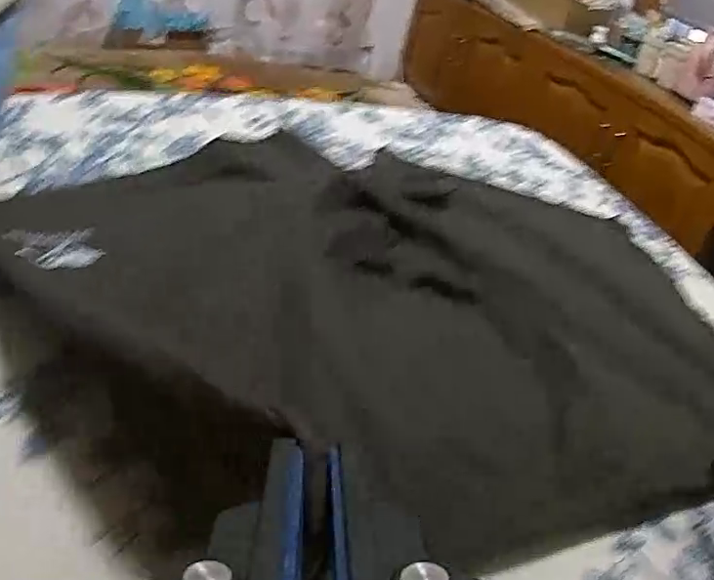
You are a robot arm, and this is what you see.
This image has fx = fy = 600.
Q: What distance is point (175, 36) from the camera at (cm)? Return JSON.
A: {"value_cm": 177.6}
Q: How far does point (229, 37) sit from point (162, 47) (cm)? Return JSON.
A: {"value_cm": 37.8}
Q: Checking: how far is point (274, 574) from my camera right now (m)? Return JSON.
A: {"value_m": 0.076}
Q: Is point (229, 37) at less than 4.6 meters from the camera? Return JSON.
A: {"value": true}
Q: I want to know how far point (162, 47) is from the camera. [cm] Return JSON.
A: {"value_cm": 170.2}
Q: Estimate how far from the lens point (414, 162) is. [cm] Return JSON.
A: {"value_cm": 42.6}
